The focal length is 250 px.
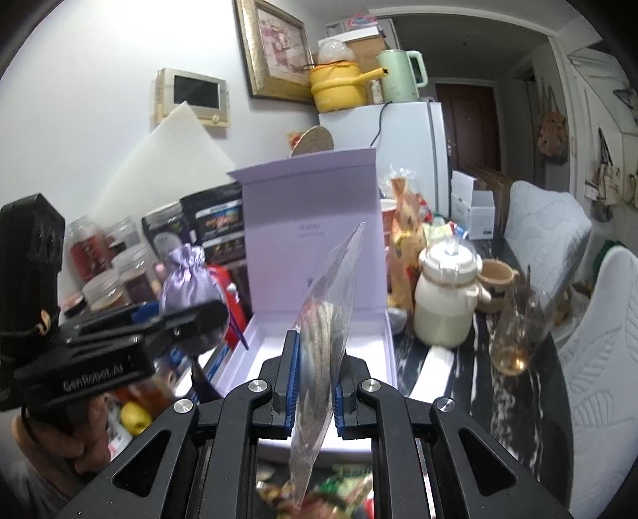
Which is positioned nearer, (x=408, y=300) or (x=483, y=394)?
(x=483, y=394)

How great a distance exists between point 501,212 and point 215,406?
98.6 cm

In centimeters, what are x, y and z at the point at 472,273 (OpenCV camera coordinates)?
(20.5, 0.1, 27.0)

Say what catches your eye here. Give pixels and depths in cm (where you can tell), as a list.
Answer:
- clear plastic bag [327, 319]
- tray [359, 331]: 38.8 cm
- cream ceramic pot [447, 303]: 28.9 cm
- worktop [483, 383]: 26.0 cm

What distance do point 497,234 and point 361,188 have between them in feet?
2.044

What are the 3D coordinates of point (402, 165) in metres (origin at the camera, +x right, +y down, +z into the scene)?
(0.350, -0.419, 0.857)

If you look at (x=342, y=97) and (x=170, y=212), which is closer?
(x=170, y=212)

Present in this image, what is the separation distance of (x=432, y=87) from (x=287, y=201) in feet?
12.219

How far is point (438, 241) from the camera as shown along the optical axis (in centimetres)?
31.4

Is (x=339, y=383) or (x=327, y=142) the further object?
(x=327, y=142)

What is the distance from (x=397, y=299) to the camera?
37.2 cm

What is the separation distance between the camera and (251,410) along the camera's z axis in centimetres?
6.6

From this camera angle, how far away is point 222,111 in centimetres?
52.9

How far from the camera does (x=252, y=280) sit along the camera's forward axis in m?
0.402

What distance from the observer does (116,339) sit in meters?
0.082

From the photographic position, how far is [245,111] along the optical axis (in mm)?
633

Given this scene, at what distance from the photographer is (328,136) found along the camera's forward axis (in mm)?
642

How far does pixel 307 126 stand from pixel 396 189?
30.09 inches
